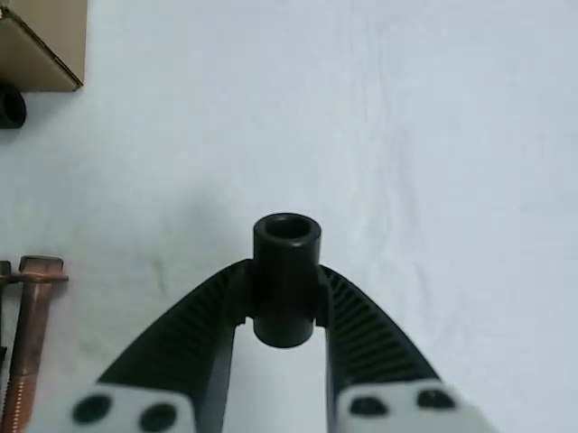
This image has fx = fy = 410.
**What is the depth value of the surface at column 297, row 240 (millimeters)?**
Around 117mm.

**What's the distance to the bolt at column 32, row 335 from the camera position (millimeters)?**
Around 161mm.

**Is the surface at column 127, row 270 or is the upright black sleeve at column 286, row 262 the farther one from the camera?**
The surface at column 127, row 270.

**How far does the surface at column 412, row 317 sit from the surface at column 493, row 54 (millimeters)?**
Around 127mm.

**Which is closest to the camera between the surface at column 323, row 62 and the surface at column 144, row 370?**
The surface at column 144, row 370.

